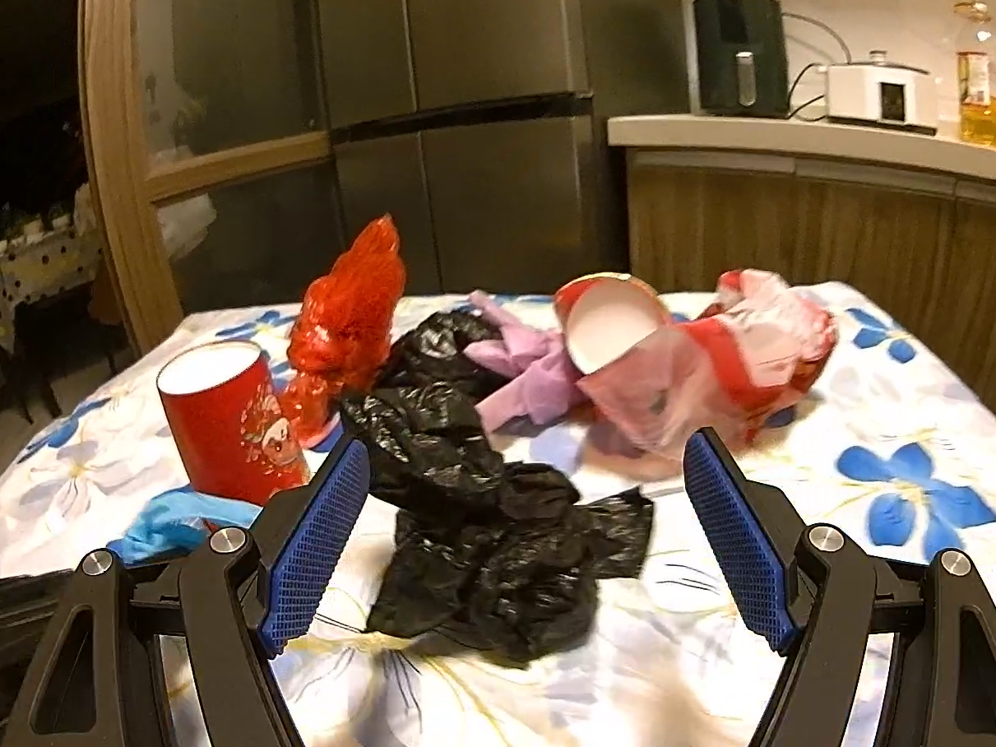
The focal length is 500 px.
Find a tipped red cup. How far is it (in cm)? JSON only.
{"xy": [611, 323], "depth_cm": 25.3}
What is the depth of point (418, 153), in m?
1.003
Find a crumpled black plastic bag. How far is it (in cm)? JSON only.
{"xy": [484, 529], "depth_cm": 14.8}
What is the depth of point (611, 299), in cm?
25.5
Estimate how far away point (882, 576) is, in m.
0.064
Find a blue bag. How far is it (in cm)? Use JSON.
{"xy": [171, 517], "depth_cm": 14.3}
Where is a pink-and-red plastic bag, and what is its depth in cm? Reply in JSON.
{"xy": [730, 364], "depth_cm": 20.6}
